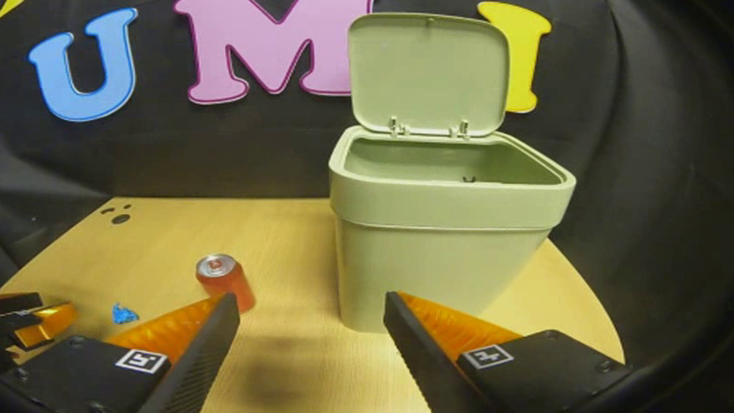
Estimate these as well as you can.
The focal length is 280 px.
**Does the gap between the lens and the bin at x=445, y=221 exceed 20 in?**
No.

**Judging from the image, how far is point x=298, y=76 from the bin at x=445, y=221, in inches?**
Looks like 15.6 in.

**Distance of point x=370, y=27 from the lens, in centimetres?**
Roughly 27.1 cm from the viewpoint.

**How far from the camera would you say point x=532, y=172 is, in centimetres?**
Depth: 27.7 cm.

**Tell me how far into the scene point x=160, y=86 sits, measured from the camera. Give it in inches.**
That's 15.2 in.

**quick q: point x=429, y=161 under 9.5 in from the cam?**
No.

